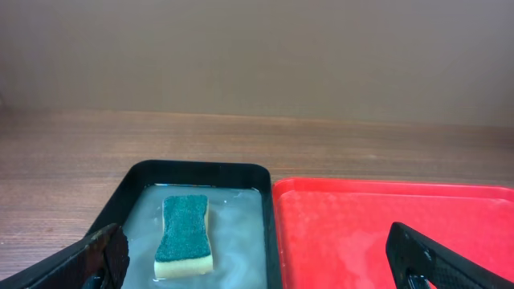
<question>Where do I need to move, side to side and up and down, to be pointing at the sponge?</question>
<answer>left: 6.9cm and down: 13.3cm</answer>
